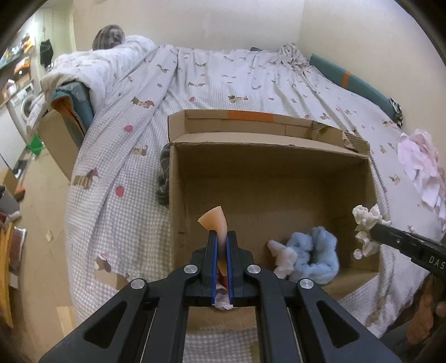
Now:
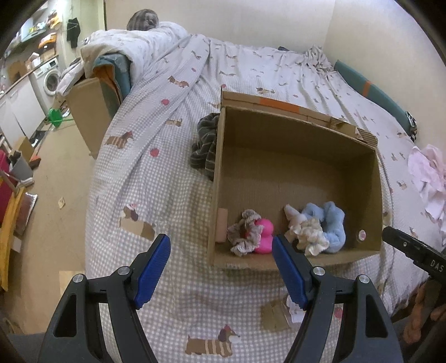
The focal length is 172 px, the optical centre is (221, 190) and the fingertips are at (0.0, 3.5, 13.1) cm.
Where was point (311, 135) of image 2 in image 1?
[289, 155]
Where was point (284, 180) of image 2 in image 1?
[263, 210]
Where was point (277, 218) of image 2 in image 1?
[260, 255]
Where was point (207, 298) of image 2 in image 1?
[192, 347]
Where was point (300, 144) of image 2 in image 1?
[277, 167]
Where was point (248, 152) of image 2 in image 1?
[217, 183]
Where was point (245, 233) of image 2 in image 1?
[224, 279]
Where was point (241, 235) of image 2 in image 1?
[220, 282]
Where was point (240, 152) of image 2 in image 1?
[207, 184]
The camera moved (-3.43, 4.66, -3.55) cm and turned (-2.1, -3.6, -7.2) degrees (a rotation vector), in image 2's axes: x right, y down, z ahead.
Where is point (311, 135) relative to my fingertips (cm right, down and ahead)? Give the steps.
Same point in image 1: (289, 155)
Lens distortion: too large to triangulate
Depth: about 22.4 cm
Right of the camera: about 13.6 cm
Down from the camera: about -8.3 cm
From the fingertips = (right, down, depth) - fingertips = (13.6, -8.3, 22.4) - (0.0, 3.5, 13.1) = (13.6, -11.8, 9.3) cm
Is that point where the fingertips would close? no
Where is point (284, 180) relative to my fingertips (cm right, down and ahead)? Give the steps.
Same point in image 1: (263, 210)
Lens distortion: small
Without the rotation = (263, 210) rotated by (2.1, 3.6, 7.2) degrees = (272, 210)
Disparity in y = 210 - 180 = 30 px
Pixels from centre = 210 - 190 = 20 px
Depth = (focal length * move down - pixels from centre * move ahead) / disparity = (172 * 4.66 - 20 * (-3.55)) / 30 = (801.52 - (-71)) / 30 = 872.52 / 30 = 29.1 cm
Right of the camera: about 11.2 cm
Down from the camera: about -1.7 cm
From the fingertips = (right, down, depth) - fingertips = (11.2, -1.7, 29.1) - (0.0, 3.5, 13.1) = (11.2, -5.2, 16.0) cm
Is that point where the fingertips would close? no
